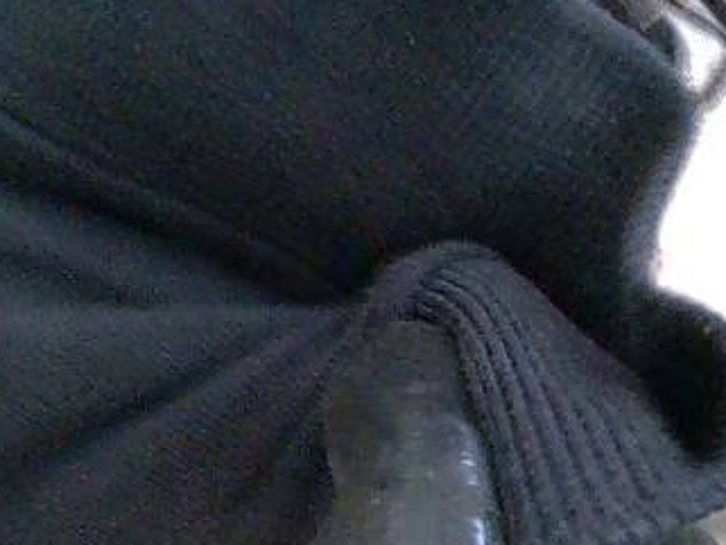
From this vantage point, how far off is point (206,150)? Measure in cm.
9.5
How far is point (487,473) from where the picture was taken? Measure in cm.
6.1
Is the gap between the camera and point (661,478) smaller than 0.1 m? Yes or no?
yes
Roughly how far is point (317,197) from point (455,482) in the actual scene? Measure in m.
0.043
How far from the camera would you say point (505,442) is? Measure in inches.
2.4
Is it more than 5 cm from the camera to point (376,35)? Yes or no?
yes
